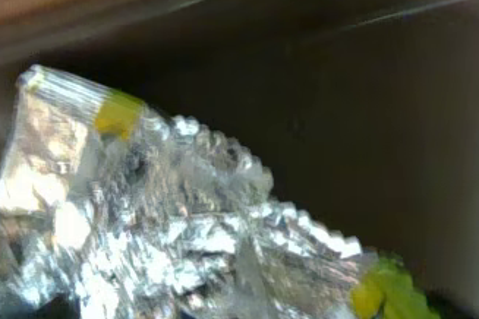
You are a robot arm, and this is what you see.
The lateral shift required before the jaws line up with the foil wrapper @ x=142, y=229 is 0.6 in to the left.
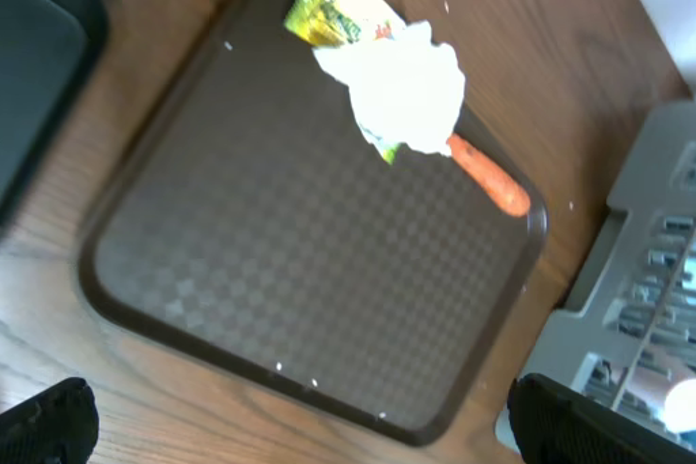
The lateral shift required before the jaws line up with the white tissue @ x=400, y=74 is 3.0 in to the right.
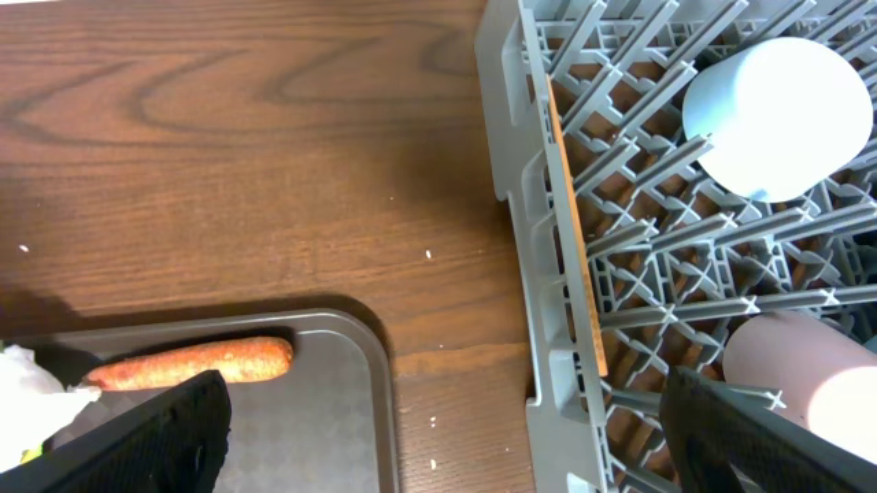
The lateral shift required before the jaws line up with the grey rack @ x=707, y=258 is 8.3 in to the right.
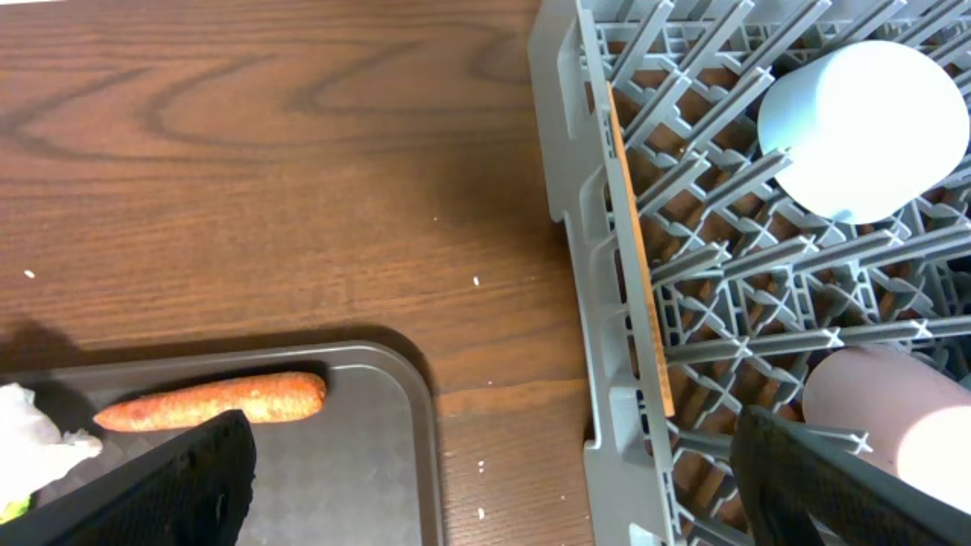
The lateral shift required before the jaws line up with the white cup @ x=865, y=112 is 8.8 in to the right.
